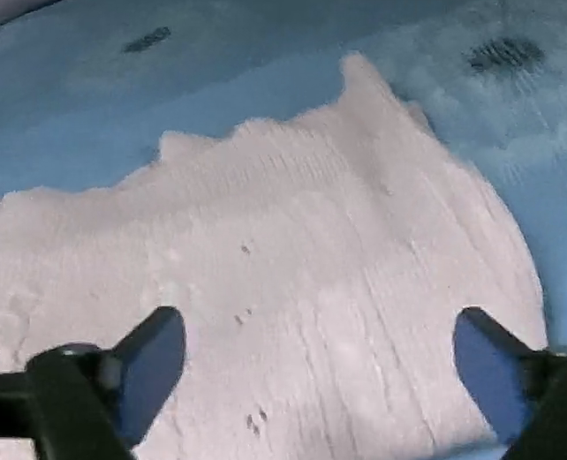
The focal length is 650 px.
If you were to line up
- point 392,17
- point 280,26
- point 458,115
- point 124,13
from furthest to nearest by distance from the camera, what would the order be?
1. point 124,13
2. point 280,26
3. point 392,17
4. point 458,115

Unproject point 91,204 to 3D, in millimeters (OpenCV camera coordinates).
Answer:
(-112, -14, 371)

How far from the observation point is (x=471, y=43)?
40.4 cm

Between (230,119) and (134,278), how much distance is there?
15.2cm

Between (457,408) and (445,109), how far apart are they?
203mm

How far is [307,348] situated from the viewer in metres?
0.243

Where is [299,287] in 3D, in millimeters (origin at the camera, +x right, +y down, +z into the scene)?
(7, 23, 267)

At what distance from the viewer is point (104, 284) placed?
0.310 m

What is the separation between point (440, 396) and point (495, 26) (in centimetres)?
29.2

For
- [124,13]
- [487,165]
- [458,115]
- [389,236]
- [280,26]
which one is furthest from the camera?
[124,13]

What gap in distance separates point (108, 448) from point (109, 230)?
286mm

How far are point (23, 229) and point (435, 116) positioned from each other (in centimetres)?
24.7

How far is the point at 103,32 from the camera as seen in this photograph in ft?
2.272

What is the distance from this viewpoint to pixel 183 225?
0.334 meters

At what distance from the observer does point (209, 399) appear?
244 millimetres

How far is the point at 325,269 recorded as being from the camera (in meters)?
0.269

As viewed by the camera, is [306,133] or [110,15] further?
[110,15]

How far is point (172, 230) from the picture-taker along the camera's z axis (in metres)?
0.333

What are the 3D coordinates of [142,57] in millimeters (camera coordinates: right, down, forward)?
(-135, -162, 600)

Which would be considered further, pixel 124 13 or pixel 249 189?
pixel 124 13

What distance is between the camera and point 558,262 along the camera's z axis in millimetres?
252

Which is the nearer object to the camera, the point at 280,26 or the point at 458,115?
the point at 458,115

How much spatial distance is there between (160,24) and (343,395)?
534mm
